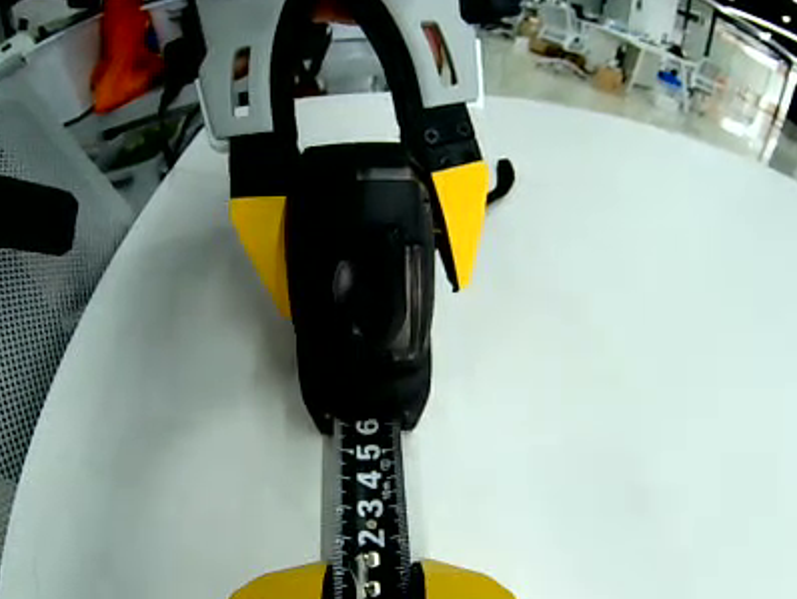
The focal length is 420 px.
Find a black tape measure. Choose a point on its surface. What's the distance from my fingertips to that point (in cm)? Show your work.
Where the fingertips would meet: at (386, 546), depth ≈ 12.5 cm
Black tape measure: at (371, 543), depth ≈ 11.4 cm
Forward = object depth − fingertip depth = 11.4 − 12.5 = -1.1 cm
Right of the fingertips ≈ -0.5 cm
Down from the fingertips ≈ -0.7 cm
Distance = √(forward² + right² + down²) = √((-1.1)² + (-0.5)² + (-0.7)²) = 1.4 cm
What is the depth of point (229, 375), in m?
0.181
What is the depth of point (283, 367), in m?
0.183
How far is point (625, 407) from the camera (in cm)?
16.5
